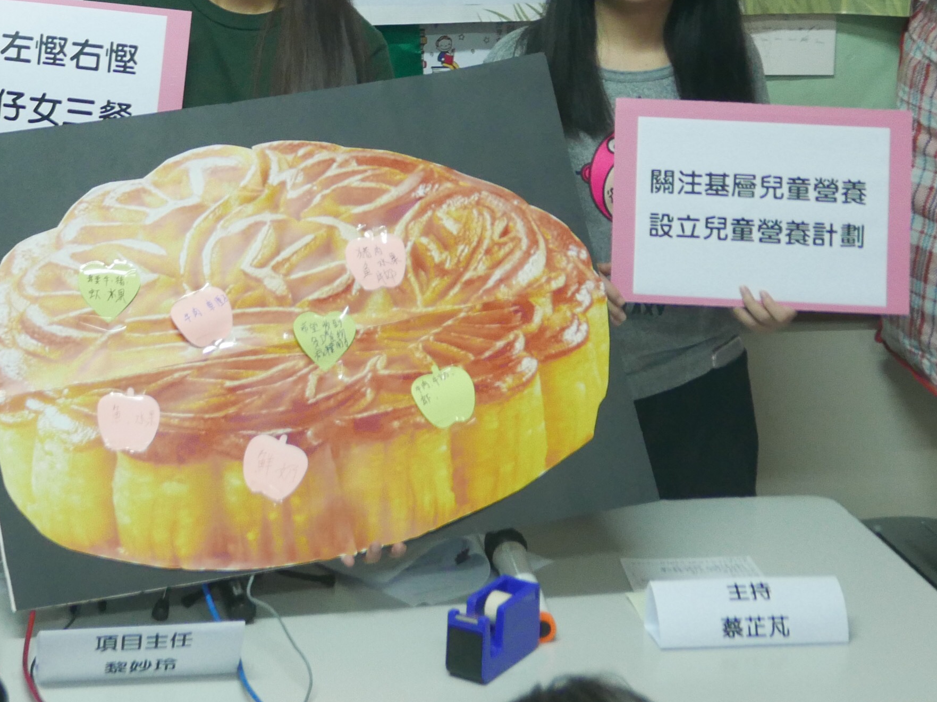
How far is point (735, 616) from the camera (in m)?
2.566
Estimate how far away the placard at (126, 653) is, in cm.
246.6
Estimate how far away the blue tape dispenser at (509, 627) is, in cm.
250.7
